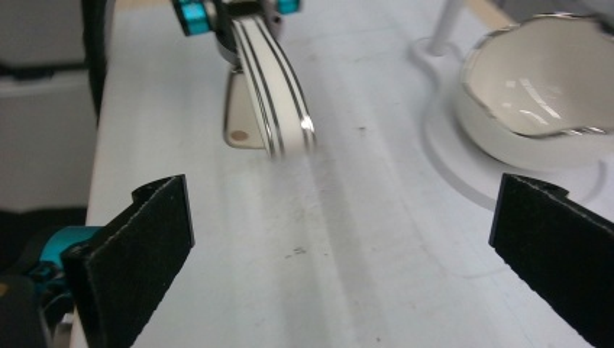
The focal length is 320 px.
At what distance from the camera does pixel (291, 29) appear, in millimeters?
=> 430
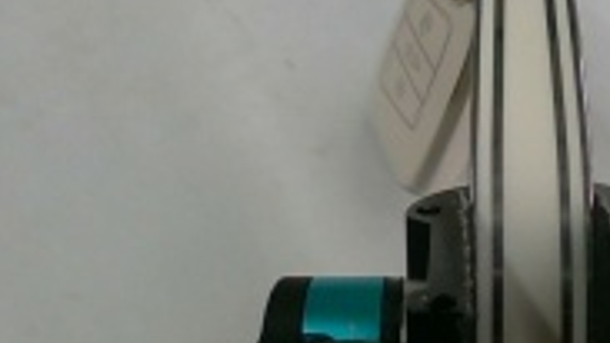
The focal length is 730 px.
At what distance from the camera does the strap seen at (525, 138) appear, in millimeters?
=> 89
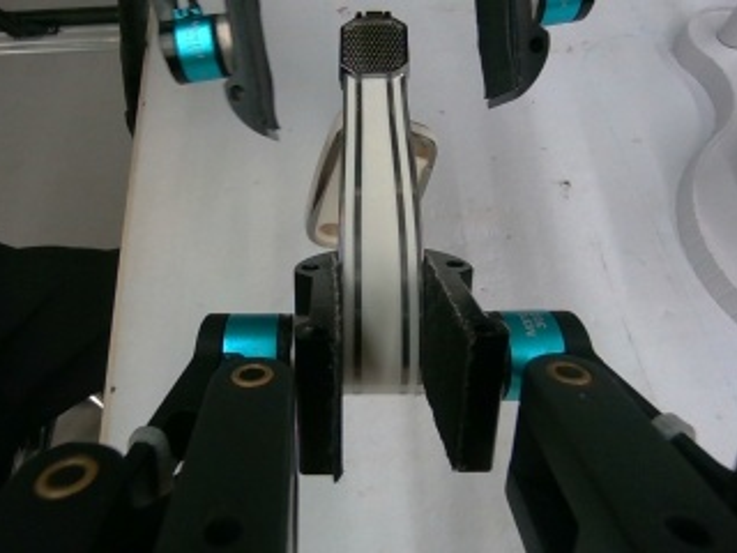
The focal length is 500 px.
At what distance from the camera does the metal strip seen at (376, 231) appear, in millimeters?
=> 94
